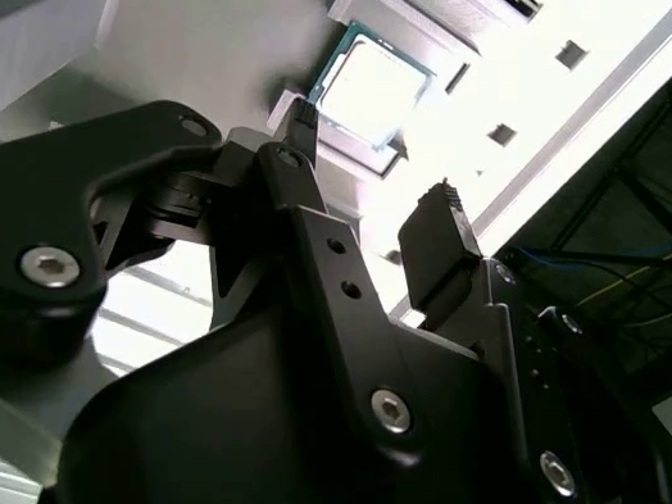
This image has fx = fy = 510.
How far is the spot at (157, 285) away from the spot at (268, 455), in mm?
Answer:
around 233 millimetres
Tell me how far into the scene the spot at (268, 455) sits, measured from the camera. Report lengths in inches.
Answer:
around 2.5 inches
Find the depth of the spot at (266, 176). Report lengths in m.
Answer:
around 0.107 metres
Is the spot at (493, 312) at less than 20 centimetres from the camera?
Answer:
yep
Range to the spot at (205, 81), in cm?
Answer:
around 20.3 centimetres
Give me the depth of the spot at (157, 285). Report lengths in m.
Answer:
around 0.277 metres
